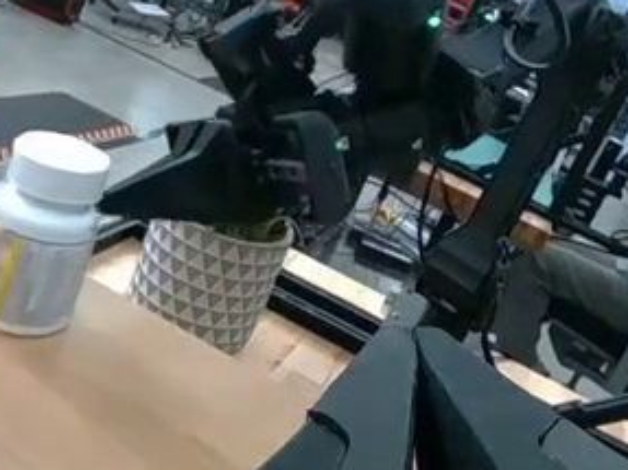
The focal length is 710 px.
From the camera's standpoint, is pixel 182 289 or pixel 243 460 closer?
pixel 243 460

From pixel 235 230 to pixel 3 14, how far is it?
4.804 meters

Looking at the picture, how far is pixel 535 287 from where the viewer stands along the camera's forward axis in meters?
1.922

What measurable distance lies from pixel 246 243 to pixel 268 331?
0.162 m

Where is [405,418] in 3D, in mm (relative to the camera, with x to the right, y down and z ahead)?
(10, 19, 74)

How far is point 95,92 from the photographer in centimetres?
402.0

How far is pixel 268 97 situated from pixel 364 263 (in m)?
2.298

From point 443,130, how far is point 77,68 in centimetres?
426.2

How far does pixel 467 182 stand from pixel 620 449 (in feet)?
3.429

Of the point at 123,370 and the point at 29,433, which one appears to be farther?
the point at 123,370

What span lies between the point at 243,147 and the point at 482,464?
1.191 ft

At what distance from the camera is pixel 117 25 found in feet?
18.320

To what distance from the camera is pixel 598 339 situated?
6.479 feet

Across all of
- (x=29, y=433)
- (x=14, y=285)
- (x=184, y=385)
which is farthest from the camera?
(x=184, y=385)

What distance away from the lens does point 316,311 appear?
810mm

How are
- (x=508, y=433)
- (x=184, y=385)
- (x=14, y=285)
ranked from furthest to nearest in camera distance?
(x=184, y=385) → (x=14, y=285) → (x=508, y=433)

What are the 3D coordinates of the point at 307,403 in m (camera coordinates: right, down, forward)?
(-0.003, 0.097, 0.410)

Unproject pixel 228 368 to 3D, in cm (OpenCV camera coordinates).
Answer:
(-4.8, 7.6, 41.0)

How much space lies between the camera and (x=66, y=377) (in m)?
0.350

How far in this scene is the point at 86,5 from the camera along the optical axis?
18.522 feet

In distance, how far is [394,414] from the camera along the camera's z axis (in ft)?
0.246

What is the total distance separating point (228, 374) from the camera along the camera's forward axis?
0.403 metres
